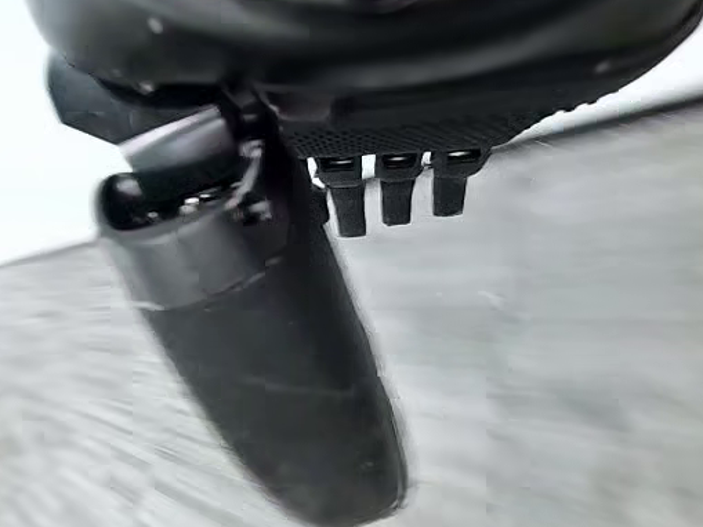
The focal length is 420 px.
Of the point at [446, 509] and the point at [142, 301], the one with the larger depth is the point at [446, 509].
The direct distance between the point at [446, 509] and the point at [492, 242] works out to 0.424 m.
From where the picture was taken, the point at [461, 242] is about 0.756 m away.
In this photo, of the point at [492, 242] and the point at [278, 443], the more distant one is the point at [492, 242].
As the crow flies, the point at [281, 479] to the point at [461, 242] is 0.718 m.
